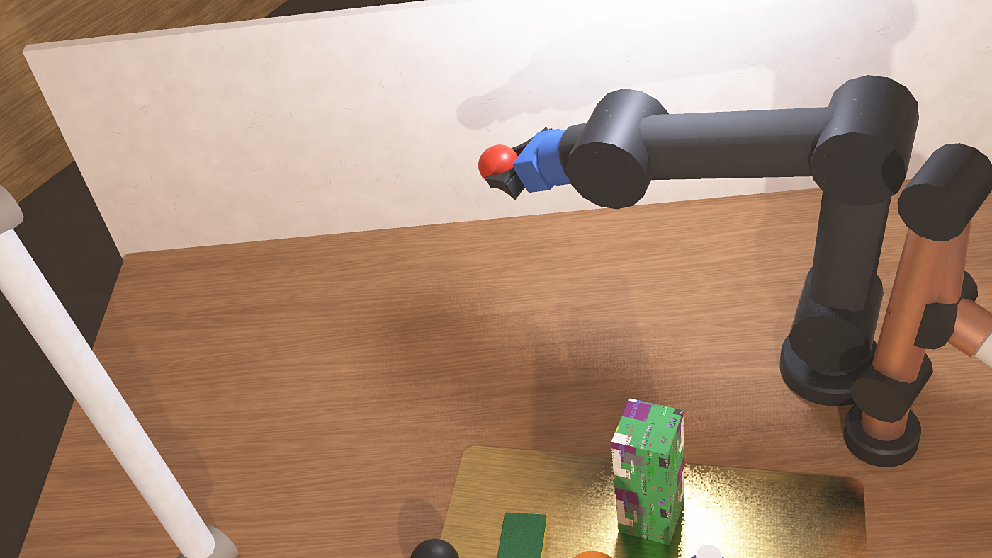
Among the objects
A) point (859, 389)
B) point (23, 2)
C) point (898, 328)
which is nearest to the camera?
point (898, 328)

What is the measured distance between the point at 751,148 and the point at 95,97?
106.8 cm

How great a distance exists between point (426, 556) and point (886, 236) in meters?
0.94

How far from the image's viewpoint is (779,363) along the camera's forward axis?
165.6 cm

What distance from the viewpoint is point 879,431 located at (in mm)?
1481

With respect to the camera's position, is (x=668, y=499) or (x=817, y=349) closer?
(x=668, y=499)

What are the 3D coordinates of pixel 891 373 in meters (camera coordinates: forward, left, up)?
(1.399, -0.501, -0.120)

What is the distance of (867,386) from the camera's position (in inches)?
56.05

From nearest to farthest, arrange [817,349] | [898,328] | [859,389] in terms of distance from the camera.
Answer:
1. [898,328]
2. [859,389]
3. [817,349]

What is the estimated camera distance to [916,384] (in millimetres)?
1417

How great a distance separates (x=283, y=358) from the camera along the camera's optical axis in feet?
5.87

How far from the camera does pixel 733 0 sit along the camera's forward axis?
5.503ft

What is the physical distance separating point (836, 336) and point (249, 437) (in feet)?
2.86

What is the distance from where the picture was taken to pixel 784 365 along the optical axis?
1611 millimetres

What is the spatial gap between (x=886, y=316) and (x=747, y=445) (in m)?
0.30

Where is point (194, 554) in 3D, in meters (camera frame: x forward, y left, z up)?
(1.354, 0.369, -0.337)

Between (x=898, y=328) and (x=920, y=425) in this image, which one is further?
(x=920, y=425)

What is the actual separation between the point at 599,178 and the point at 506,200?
0.53m

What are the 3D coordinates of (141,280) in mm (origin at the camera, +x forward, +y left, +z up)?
(1972, 633, -2)

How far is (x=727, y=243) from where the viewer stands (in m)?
1.86

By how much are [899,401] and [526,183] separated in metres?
0.57

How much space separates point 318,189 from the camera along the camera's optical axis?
192.9 cm
